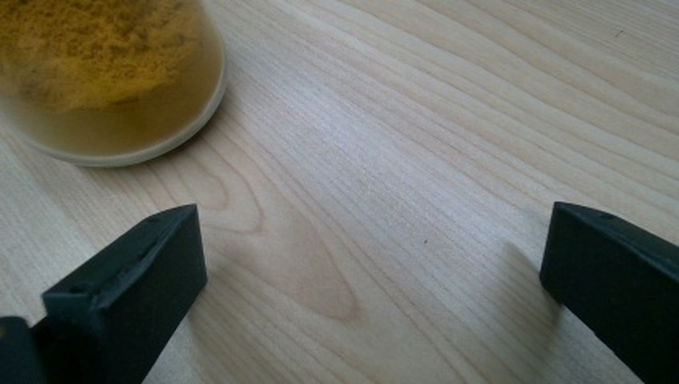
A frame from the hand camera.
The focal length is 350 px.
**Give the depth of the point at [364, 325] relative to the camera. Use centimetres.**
9.7 cm

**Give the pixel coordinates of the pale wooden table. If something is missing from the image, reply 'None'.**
[447, 120]

